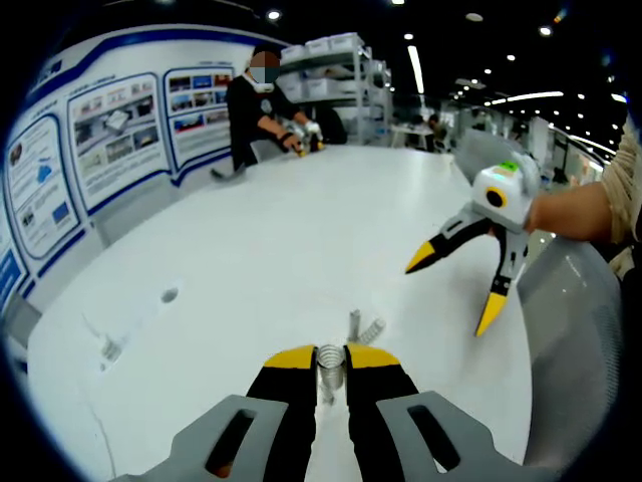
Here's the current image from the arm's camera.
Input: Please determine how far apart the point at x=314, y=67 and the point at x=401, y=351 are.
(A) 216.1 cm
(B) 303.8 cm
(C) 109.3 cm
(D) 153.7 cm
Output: B
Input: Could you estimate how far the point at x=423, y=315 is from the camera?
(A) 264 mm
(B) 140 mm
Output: A
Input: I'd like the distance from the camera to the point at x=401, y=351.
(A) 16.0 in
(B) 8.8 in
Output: B
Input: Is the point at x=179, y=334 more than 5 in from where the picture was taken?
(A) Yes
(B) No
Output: A
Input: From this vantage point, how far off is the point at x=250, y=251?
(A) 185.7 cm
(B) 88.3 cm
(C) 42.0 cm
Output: C
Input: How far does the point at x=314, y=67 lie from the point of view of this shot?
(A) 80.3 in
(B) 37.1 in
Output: A
